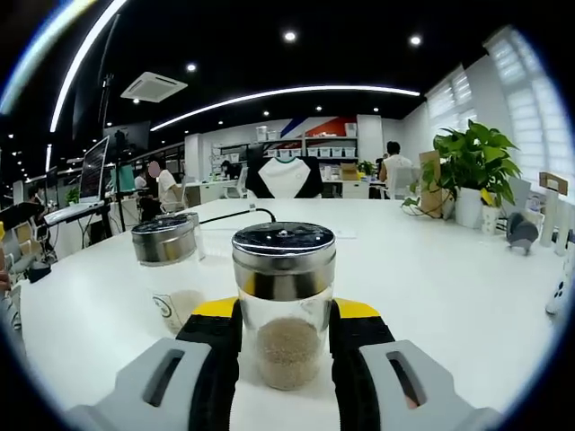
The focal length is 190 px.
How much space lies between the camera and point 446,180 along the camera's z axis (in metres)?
0.405

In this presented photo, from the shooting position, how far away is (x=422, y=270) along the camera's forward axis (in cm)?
24.4

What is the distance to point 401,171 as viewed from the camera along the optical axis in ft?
6.671

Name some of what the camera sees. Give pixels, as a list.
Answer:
- white counter [449, 287]

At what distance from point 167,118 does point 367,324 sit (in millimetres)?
5325

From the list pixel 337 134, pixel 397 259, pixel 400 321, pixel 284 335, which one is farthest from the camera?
pixel 337 134

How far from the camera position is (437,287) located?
0.192 metres

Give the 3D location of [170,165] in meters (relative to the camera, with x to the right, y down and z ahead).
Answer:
(-3.690, -1.570, 5.077)

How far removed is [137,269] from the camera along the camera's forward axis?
0.877 ft

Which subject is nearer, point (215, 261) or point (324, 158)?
point (215, 261)

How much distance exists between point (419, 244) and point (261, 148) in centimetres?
363.4

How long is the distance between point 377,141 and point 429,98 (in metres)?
1.963

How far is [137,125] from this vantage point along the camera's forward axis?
134.2 cm

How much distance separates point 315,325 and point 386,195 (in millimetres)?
2657

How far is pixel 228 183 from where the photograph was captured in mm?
3550

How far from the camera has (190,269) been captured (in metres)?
0.123

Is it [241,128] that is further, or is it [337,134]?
[241,128]

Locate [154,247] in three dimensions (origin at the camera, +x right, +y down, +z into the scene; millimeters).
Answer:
(-90, 22, 105)
